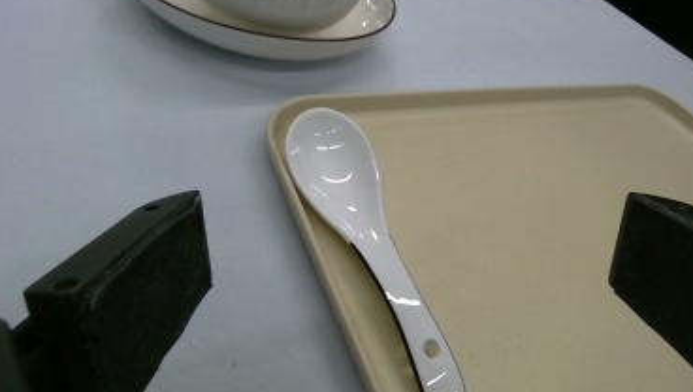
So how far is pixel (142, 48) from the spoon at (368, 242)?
approximately 17.5 centimetres

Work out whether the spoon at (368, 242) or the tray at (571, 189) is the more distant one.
the tray

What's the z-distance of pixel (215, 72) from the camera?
approximately 23.9 centimetres

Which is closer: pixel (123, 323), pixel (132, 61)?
pixel (123, 323)

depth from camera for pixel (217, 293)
approximately 15.3 centimetres

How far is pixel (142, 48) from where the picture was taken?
approximately 23.7 centimetres

